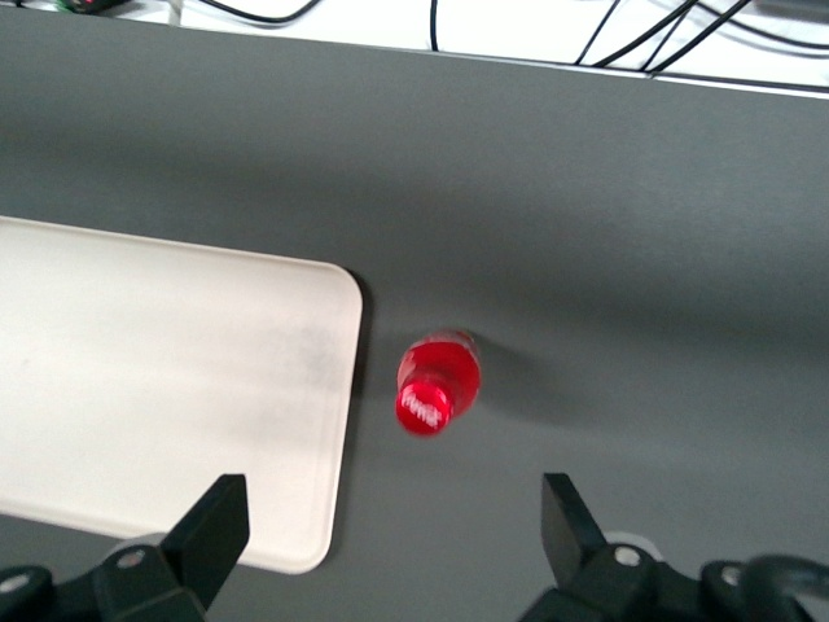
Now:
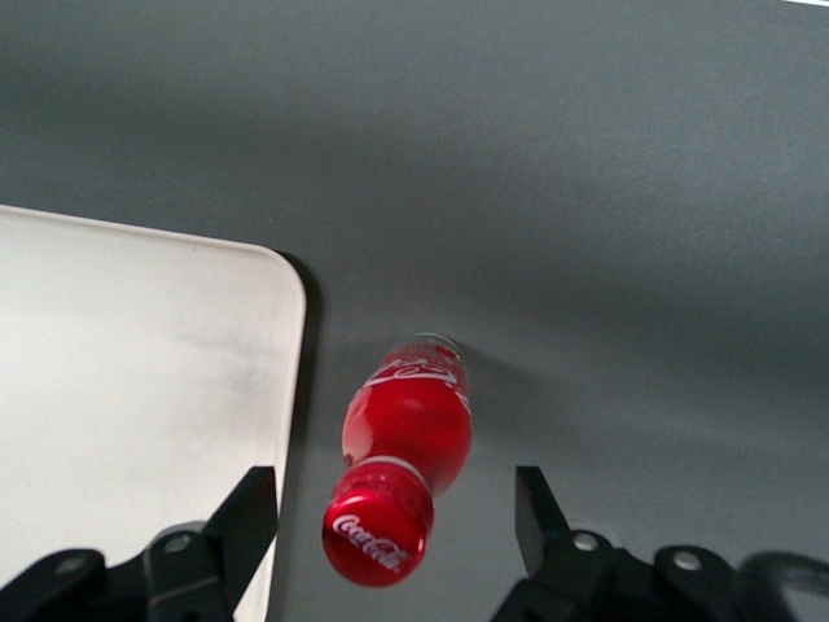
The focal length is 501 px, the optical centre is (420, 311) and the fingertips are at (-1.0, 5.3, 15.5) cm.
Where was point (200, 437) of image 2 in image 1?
[282, 405]
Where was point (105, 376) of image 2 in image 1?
[213, 361]
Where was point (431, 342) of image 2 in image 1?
[454, 329]
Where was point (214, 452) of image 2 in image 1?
[293, 416]
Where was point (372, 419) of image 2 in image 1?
[417, 359]
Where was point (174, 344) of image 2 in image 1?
[264, 336]
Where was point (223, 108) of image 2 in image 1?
[301, 167]
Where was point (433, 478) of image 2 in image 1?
[453, 390]
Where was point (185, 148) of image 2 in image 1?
[274, 195]
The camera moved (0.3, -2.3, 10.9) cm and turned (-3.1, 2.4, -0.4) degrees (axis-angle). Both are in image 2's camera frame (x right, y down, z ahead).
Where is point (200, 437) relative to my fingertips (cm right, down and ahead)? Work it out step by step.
Same point in image 1: (282, 405)
Lens distortion: small
With the camera's turn undone = (282, 405) rotated by (3.1, -2.4, 0.4) degrees = (260, 377)
Parallax in x = 260 - 200 = 60 px
Pixels from centre = 260 - 420 = -160 px
Depth = (focal length * move right - pixels from centre * move ahead) / parallax = (501 * 0.3 - (-160) * 10.9) / 60 = (150.3 - (-1744)) / 60 = 1894.3 / 60 = 31.6 cm
Right of the camera ≈ -14.0 cm
Down from the camera ≈ 8.0 cm
Offset = (right, down, depth) - fingertips = (-14.0, 8.0, 31.6) - (-1.0, 5.3, 15.5) = (-13.0, 2.7, 16.1) cm
Between the fingers? no
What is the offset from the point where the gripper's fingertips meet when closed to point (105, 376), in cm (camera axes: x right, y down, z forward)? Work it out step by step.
Same point in image 1: (213, 361)
Lens distortion: small
With the camera's turn undone = (213, 361) rotated by (3.1, -2.4, 0.4) degrees = (189, 333)
Parallax in x = 189 - 105 = 84 px
Pixels from centre = 189 - 420 = -231 px
Depth = (focal length * move right - pixels from centre * move ahead) / parallax = (501 * 0.3 - (-231) * 10.9) / 84 = (150.3 - (-2517.9)) / 84 = 2668.2 / 84 = 31.8 cm
Right of the camera ≈ -20.2 cm
Down from the camera ≈ 4.2 cm
Offset = (right, down, depth) - fingertips = (-20.2, 4.2, 31.8) - (-1.0, 5.3, 15.5) = (-19.2, -1.1, 16.3) cm
Between the fingers? no
